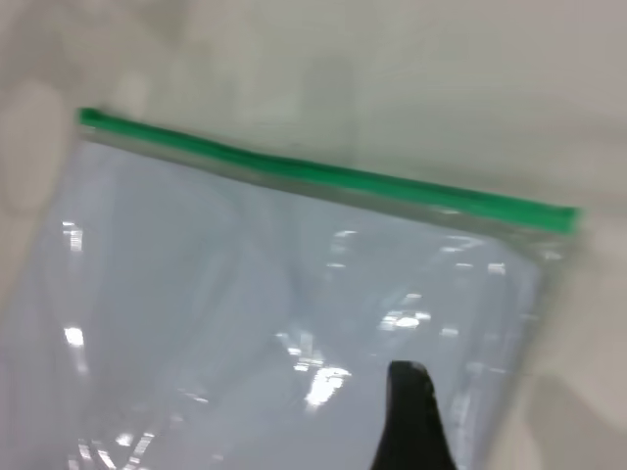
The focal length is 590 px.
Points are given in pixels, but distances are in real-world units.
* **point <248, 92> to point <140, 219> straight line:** 10 cm
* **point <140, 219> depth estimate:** 35 cm
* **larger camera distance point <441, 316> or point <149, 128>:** point <149, 128>
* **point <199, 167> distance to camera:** 34 cm
